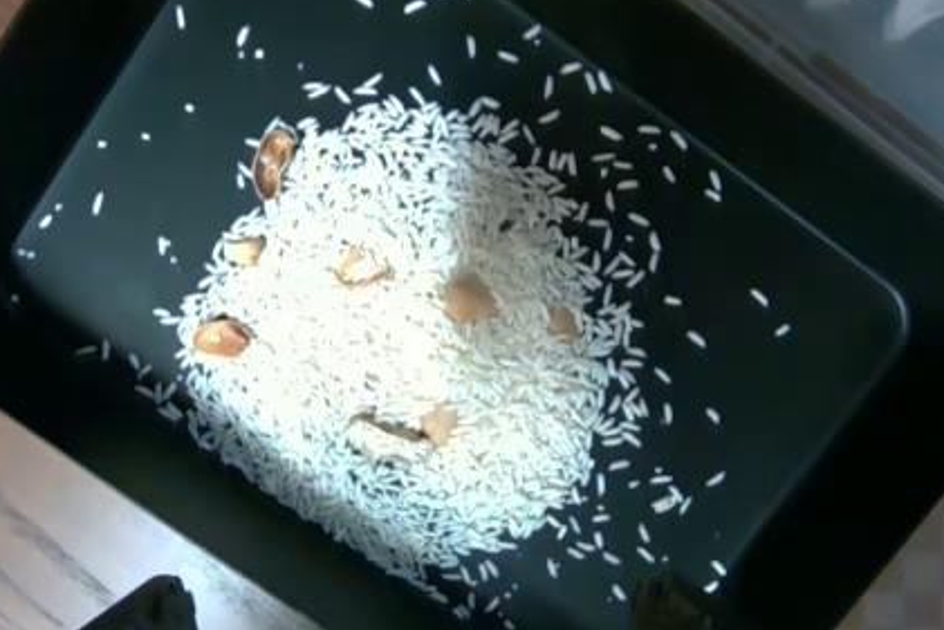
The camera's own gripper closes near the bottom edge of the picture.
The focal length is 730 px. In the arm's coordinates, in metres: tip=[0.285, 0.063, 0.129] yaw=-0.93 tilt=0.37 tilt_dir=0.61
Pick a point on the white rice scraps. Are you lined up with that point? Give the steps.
White rice scraps: pixel (427, 377)
Going straight down, the gripper lands at: (402, 425)
Gap right in the image ≈ 0.008 m
Gap up in the image ≈ 0.015 m
Image right, in the arm's axes = (cos(yaw), sin(yaw)) = (cos(-0.93), sin(-0.93)) = (0.598, -0.802)
Image up, in the arm's axes = (-sin(yaw), cos(yaw)) = (0.802, 0.598)
Move = gap right * image right + gap up * image up = 0.008 * (0.598, -0.802) + 0.015 * (0.802, 0.598) = (0.017, 0.003) m
Goal = tip + move = (0.285, 0.063) + (0.017, 0.003) = (0.302, 0.066) m
Distance to move = sqrt(0.017^2 + 0.003^2) = 0.017 m
Lined up (within 0.02 m)? 0.017 < 0.02, so yes
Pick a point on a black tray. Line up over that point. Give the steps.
Black tray: pixel (900, 420)
Going straight down, the gripper lands at: (402, 425)
Gap right in the image ≈ 0.152 m
Gap up in the image ≈ 0.004 m
Image right, in the arm's axes = (cos(yaw), sin(yaw)) = (cos(-0.93), sin(-0.93)) = (0.598, -0.802)
Image up, in the arm's axes = (-sin(yaw), cos(yaw)) = (0.802, 0.598)
Move = gap right * image right + gap up * image up = 0.152 * (0.598, -0.802) + 0.004 * (0.802, 0.598) = (0.094, -0.120) m
Goal = tip + move = (0.285, 0.063) + (0.094, -0.120) = (0.379, -0.057) m
Distance to move = sqrt(0.094^2 + (-0.120)^2) = 0.152 m
Lined up to begin with (within 0.02 m)? 0.152 >= 0.02, so no
